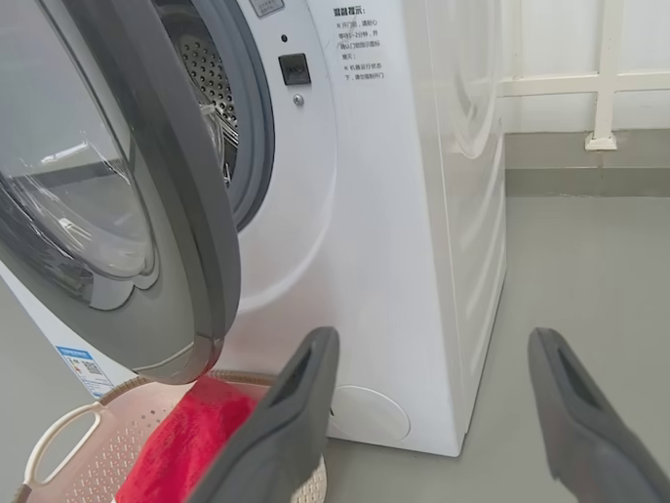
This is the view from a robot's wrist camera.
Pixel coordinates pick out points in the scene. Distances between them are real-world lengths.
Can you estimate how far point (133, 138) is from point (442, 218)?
23.4 cm

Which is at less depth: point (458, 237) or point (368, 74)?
Point (368, 74)

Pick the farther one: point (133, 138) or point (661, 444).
Point (661, 444)

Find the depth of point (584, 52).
92.8 cm

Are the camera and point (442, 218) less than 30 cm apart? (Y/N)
N

